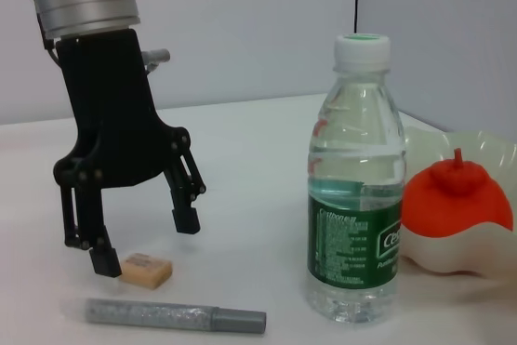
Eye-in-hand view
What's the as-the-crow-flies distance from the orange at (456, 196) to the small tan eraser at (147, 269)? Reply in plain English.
The 3D distance between the orange at (456, 196) and the small tan eraser at (147, 269) comes to 0.227 m.

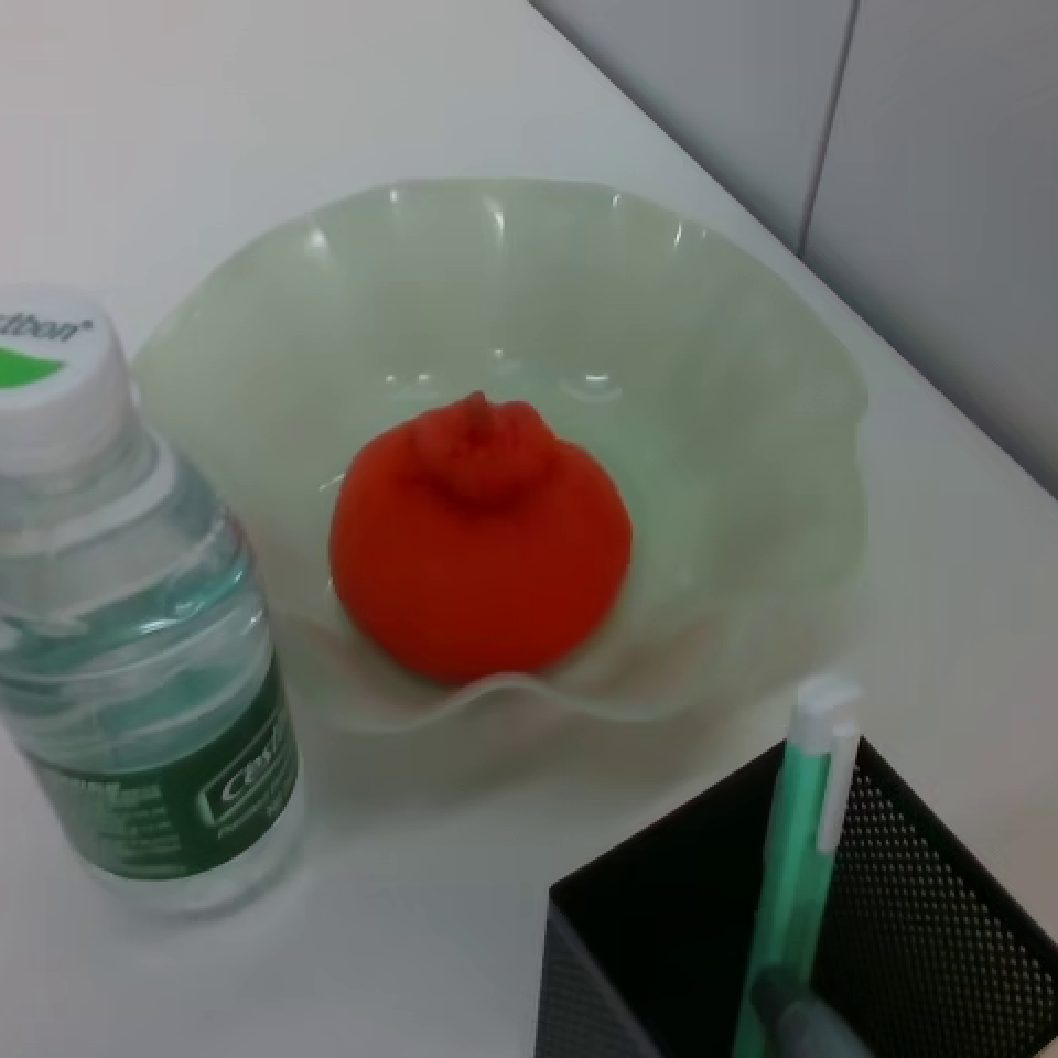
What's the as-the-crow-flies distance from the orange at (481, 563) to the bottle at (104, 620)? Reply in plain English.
The 3D distance between the orange at (481, 563) and the bottle at (104, 620) comes to 0.127 m.

